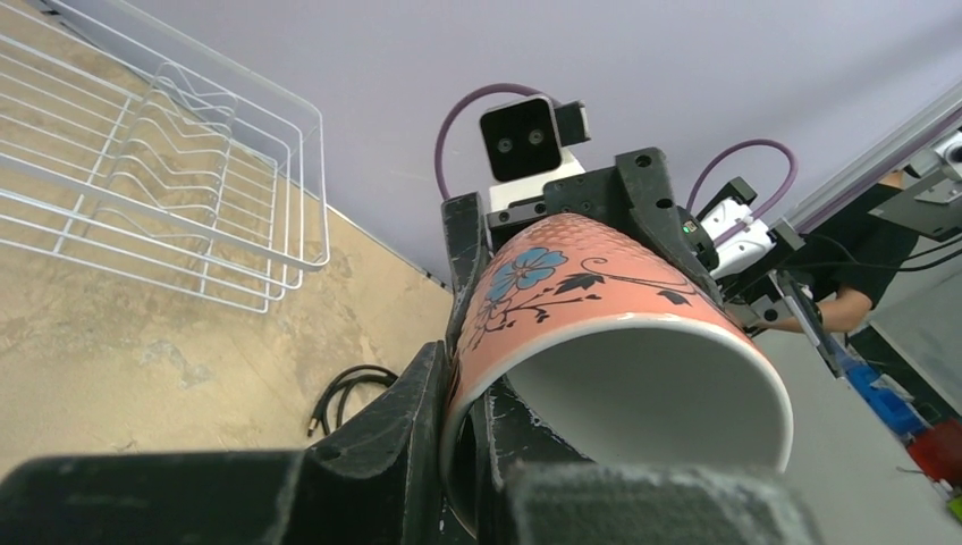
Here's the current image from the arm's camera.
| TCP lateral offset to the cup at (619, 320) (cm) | right by 3.7 |
